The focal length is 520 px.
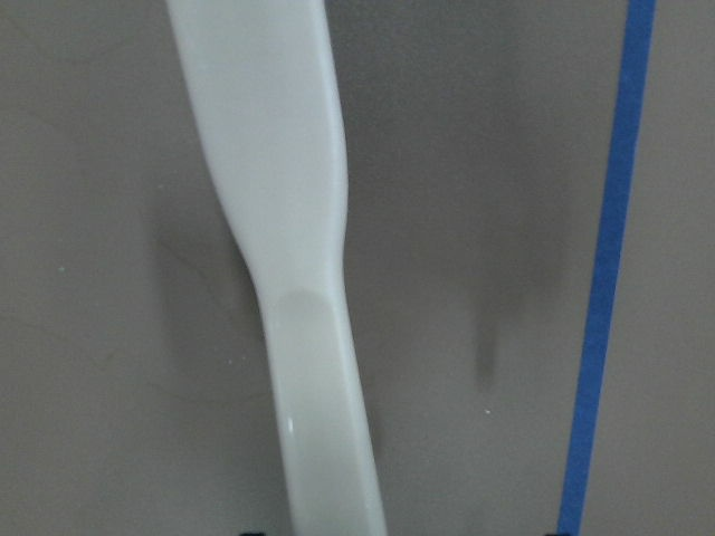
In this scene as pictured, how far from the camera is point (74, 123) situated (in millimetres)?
182

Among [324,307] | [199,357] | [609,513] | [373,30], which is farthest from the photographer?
[609,513]

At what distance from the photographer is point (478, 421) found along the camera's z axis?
0.210 metres

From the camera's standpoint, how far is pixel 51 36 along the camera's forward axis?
17.6 cm

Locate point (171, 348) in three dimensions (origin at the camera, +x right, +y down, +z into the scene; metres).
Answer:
(-0.072, 0.032, 0.199)

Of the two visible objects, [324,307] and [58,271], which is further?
[58,271]

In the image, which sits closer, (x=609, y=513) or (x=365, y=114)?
(x=365, y=114)

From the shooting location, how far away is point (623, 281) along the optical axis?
20.2 cm

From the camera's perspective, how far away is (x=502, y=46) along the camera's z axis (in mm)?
183

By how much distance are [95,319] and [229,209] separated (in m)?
0.091

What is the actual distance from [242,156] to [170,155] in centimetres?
6.1

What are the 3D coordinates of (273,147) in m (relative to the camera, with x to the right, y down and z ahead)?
(-0.023, -0.031, 0.137)

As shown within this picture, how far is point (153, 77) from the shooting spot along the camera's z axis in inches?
7.09

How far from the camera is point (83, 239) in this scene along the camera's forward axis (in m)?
0.190

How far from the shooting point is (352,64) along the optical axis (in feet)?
0.596

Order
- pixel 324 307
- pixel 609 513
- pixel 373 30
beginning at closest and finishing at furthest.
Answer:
pixel 324 307, pixel 373 30, pixel 609 513

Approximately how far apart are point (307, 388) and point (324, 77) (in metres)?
0.087

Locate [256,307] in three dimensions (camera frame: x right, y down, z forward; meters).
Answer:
(-0.039, 0.016, 0.197)

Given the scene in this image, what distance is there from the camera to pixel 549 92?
0.612 ft

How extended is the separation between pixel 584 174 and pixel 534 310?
55mm

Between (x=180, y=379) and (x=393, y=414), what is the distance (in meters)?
0.085

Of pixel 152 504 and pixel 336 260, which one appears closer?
pixel 336 260

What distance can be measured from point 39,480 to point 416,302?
16.7cm
